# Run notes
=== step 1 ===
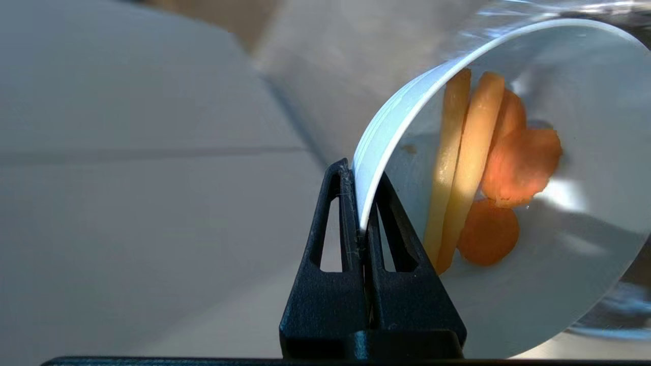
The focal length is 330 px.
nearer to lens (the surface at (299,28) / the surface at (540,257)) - The surface at (540,257)
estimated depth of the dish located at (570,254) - 7.2 in
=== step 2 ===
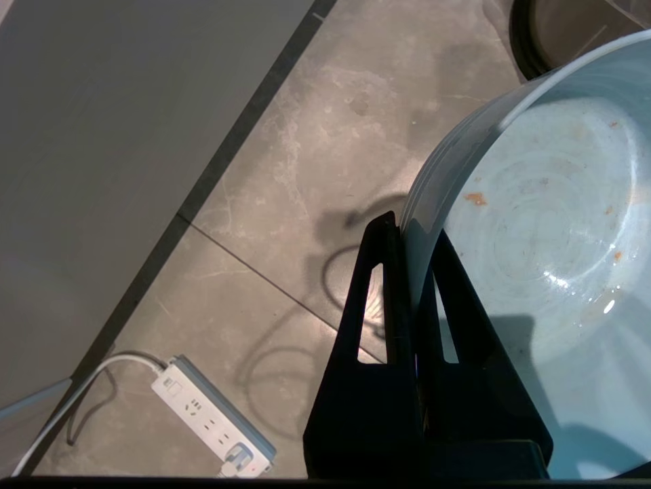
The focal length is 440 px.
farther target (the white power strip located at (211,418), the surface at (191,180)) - The white power strip located at (211,418)
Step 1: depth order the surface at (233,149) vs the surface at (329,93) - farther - The surface at (329,93)
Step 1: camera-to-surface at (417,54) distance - 21.0 in
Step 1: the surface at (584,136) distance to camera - 6.7 in
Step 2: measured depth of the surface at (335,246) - 25.6 in
